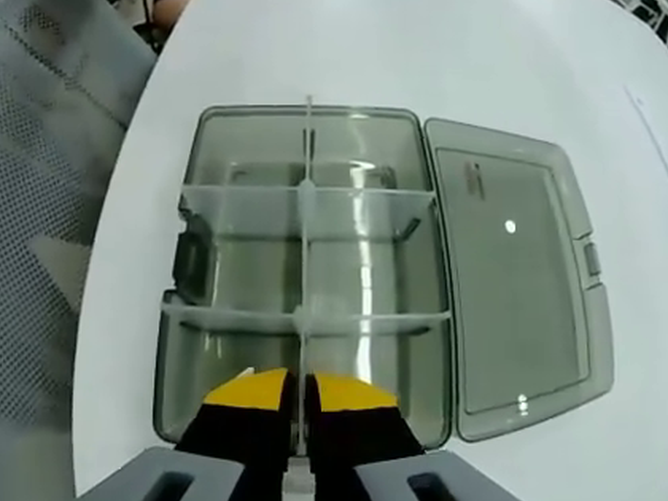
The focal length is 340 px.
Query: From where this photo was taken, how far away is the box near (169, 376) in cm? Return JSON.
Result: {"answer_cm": 11.8}
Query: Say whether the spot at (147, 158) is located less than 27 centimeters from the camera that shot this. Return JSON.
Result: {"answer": true}
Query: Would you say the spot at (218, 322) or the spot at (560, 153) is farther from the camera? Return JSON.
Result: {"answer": "spot at (560, 153)"}
